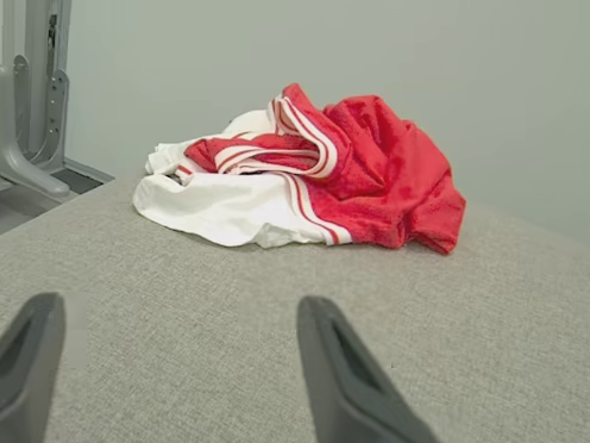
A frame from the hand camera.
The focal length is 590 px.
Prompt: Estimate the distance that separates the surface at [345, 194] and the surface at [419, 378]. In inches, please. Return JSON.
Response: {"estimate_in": 6.5}

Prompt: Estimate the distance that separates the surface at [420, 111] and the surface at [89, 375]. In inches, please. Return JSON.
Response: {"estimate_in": 27.5}

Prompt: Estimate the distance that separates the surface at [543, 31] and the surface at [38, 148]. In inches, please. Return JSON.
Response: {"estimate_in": 31.8}

